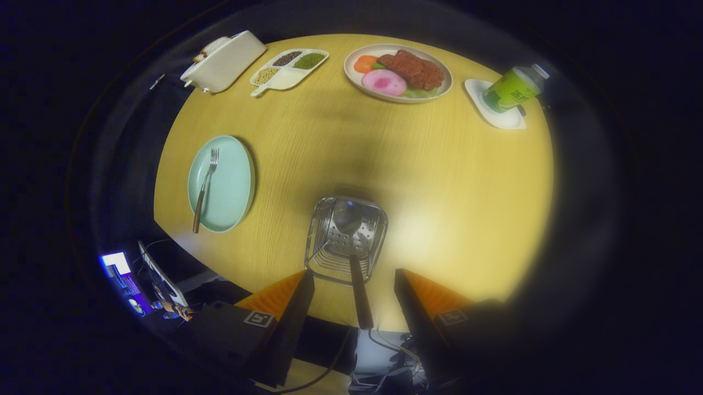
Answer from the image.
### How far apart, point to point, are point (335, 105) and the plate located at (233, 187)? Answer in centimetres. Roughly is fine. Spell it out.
twenty-six centimetres

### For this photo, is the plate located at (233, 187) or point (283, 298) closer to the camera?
point (283, 298)

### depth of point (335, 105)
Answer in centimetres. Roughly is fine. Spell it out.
twenty-seven centimetres

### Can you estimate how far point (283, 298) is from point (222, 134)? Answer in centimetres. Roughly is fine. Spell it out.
forty-one centimetres

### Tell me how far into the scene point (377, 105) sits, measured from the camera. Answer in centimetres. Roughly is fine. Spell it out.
twenty-six centimetres

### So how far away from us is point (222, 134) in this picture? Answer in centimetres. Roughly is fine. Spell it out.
twenty-nine centimetres

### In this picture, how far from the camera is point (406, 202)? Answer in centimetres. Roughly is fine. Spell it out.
twenty-six centimetres

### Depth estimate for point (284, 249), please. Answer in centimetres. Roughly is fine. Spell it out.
twenty-nine centimetres

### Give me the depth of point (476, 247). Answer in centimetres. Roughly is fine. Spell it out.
twenty-six centimetres

